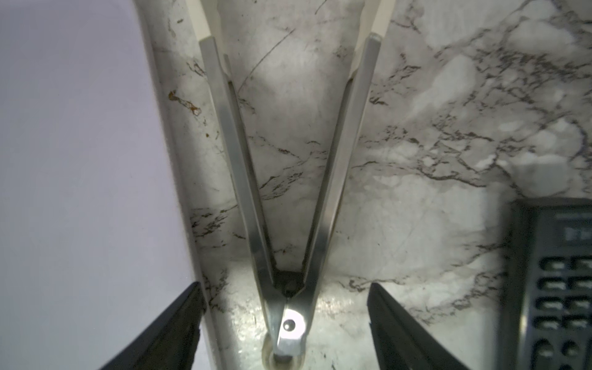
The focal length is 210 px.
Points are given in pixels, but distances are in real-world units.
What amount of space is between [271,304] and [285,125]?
0.271ft

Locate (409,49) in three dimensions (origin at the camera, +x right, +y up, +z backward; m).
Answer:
(0.064, 0.063, -0.109)

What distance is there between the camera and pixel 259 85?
0.360 feet

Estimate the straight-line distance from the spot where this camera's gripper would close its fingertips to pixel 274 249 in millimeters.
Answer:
24

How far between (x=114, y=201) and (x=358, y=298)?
14.1 centimetres

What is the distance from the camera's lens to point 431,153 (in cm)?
11.1

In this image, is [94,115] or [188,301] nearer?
[188,301]

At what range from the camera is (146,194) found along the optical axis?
0.11 meters

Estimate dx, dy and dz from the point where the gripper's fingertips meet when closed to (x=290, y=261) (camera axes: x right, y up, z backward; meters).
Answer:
(0.003, 0.008, -0.020)

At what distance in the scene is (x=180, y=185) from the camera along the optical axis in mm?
111

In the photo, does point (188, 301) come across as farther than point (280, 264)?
No

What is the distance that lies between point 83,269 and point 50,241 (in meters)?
0.02

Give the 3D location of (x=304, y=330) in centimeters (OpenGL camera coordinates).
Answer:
(0.8, -6.5, -9.4)

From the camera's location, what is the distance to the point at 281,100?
0.361 ft

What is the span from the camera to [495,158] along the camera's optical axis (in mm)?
112

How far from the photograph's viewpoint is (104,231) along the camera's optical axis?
0.11 metres

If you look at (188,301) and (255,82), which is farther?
(255,82)

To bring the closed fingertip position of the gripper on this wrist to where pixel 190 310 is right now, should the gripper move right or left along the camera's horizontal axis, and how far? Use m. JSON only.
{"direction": "left", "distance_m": 0.037}

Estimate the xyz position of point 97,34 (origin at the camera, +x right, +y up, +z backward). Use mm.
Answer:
(-96, 68, -105)

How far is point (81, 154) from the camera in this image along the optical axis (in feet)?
0.35

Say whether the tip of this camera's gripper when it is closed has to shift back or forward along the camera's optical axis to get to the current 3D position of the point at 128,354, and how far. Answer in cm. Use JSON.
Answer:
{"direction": "back", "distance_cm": 3.5}

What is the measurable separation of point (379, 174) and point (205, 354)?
0.13 metres

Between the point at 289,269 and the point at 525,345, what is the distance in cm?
11.8

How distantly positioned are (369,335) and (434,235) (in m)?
0.06

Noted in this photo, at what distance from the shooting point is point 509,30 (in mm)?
109
